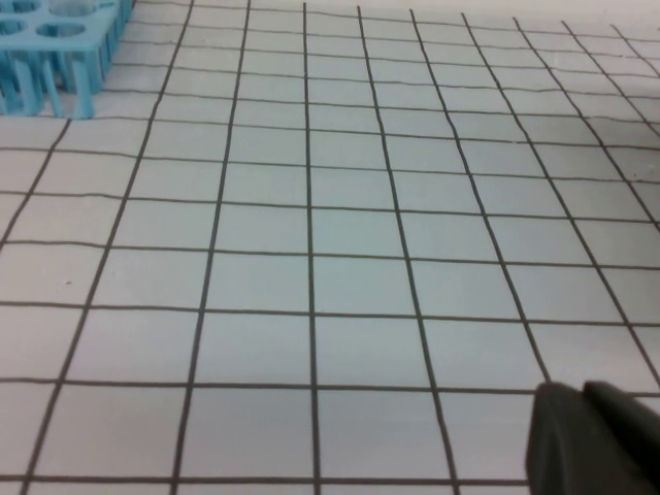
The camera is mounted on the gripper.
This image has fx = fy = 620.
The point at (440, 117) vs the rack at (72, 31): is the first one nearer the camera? no
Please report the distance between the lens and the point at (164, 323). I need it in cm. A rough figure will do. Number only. 26
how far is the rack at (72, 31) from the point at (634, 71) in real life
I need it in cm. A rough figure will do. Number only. 42
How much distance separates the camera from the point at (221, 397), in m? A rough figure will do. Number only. 0.24
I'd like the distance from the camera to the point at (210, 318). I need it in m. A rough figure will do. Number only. 0.27
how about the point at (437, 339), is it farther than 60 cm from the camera no
